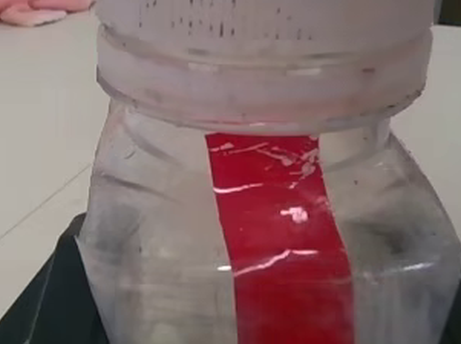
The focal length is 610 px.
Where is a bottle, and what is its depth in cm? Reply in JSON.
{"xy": [271, 249], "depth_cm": 5.9}
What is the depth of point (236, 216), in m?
0.061
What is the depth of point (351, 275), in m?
0.058
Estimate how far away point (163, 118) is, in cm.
6.3
